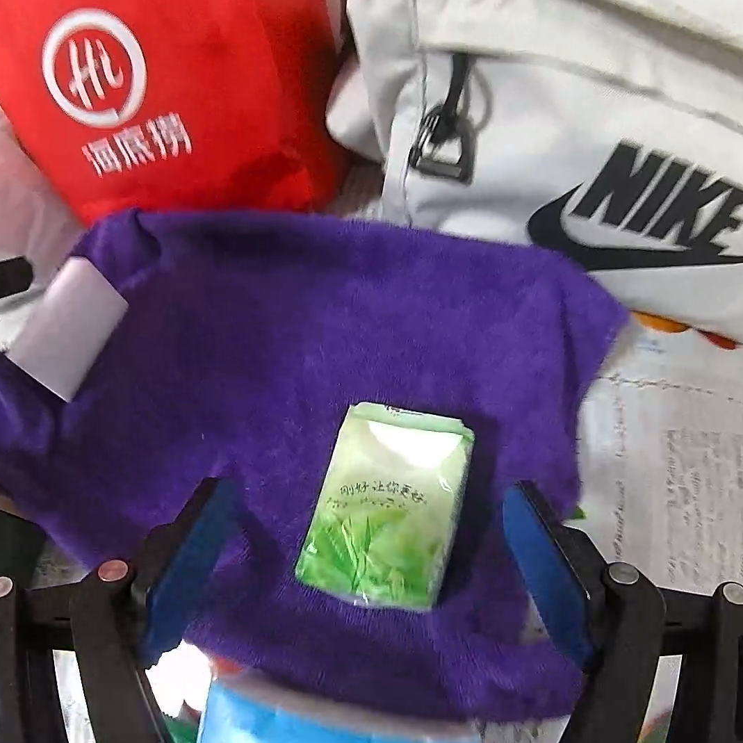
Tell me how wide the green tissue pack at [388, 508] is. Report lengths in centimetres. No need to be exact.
approx. 5 centimetres
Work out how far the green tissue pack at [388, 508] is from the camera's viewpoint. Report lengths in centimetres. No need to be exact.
approx. 15 centimetres
